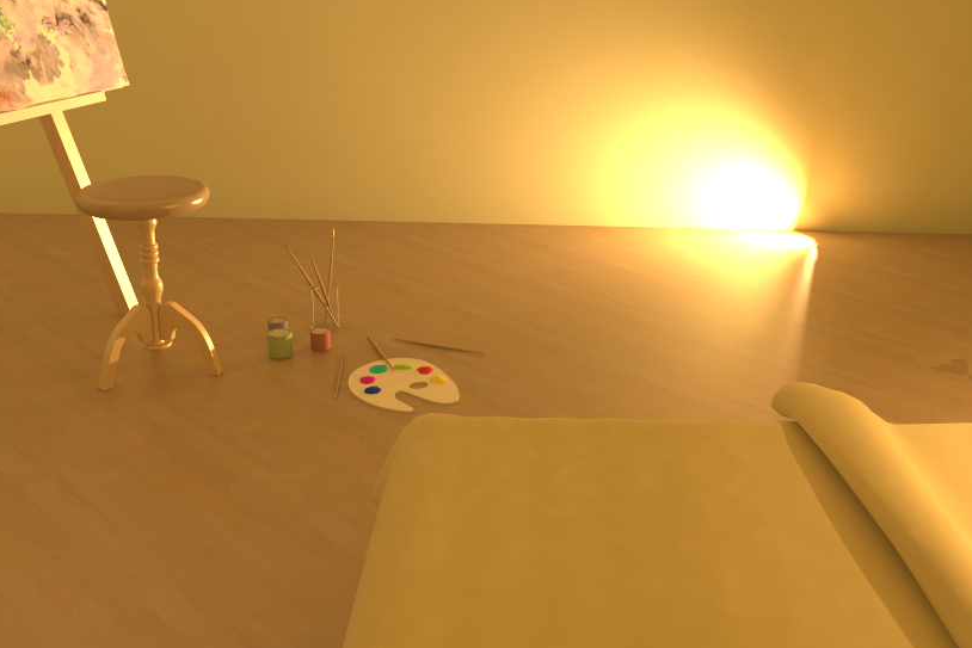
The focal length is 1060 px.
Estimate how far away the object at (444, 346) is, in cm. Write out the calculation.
Edge pixels: (395, 339), (484, 353)
True size ≈ 28.6 cm
Size in pixels = √((484 - 395)² + (353 - 339)²) = 90 px
Distance from the camera = focal length × true size / size in pixels = 1060 × 28.6 / 90 = 336.8 cm
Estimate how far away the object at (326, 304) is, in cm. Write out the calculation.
Edge pixels: (311, 283), (312, 327)
True size ≈ 14.7 cm
Size in pixels = √((312 - 311)² + (327 - 283)²) = 44 px
Distance from the camera = focal length × true size / size in pixels = 1060 × 14.7 / 44 = 354.1 cm
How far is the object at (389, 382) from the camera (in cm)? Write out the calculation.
Edge pixels: (348, 384), (456, 384)
True size ≈ 31.4 cm
Size in pixels = 456 - 348 = 108 px
Distance from the camera = focal length × true size / size in pixels = 1060 × 31.4 / 108 = 308.2 cm
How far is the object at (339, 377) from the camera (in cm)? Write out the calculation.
Edge pixels: (344, 354), (335, 399)
True size ≈ 13.6 cm
Size in pixels = √((344 - 335)² + (399 - 354)²) = 46 px
Distance from the camera = focal length × true size / size in pixels = 1060 × 13.6 / 46 = 313.4 cm
